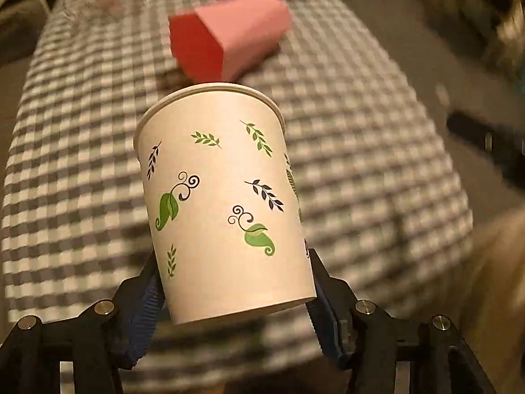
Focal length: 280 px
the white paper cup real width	0.053 meters
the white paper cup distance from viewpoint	0.091 meters
